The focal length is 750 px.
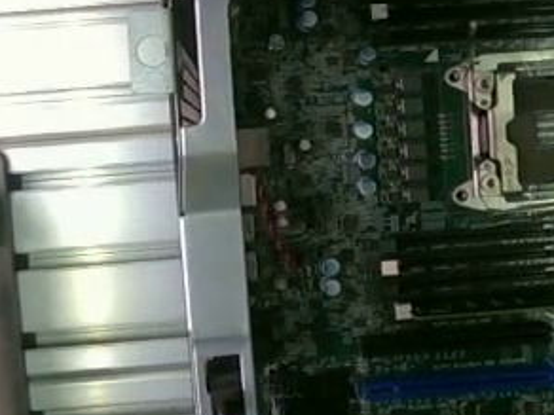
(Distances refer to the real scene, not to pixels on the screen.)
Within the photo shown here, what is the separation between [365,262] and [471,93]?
0.307 feet

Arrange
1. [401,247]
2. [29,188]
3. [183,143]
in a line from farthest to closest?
[29,188], [401,247], [183,143]

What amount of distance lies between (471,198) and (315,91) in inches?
3.50

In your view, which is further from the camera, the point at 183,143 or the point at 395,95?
the point at 395,95

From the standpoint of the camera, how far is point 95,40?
361mm

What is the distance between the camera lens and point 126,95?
36.3 cm

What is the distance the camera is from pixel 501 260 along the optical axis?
355 millimetres

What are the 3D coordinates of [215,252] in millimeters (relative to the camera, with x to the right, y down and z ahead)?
(-17, 12, 203)

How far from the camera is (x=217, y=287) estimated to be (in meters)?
0.20

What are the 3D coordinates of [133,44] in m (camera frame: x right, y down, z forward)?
(-0.042, -0.047, 0.214)

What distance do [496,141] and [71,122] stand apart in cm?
20.4

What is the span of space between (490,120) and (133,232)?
0.18 meters

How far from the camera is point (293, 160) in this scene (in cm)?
35.0

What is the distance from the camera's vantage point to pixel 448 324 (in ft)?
1.17

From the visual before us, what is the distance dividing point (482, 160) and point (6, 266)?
23.5 centimetres

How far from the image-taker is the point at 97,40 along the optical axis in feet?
1.19

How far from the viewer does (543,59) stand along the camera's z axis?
0.35 meters

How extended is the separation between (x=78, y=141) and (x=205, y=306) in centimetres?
18.9

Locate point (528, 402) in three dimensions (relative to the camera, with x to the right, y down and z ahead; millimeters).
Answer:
(121, 94, 363)

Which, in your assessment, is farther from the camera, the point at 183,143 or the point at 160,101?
the point at 160,101

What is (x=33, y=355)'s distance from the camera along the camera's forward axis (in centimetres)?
37.3

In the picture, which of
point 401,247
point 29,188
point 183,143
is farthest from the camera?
point 29,188
